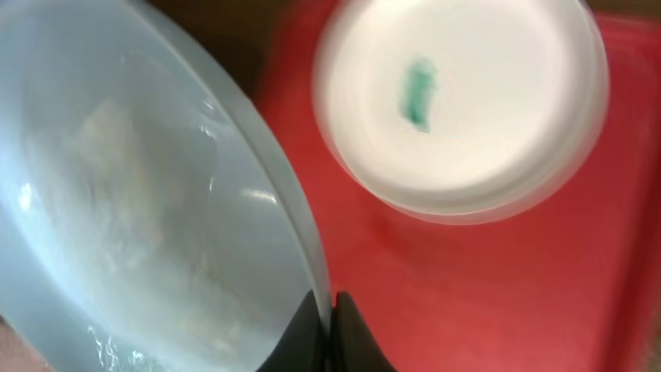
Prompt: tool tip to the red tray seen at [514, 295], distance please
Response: About 21.0 centimeters from the red tray seen at [514, 295].

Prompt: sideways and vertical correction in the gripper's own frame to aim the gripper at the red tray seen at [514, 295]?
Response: To center the red tray seen at [514, 295] on the tool axis, the gripper moves 13.7 centimeters right and 10.5 centimeters down.

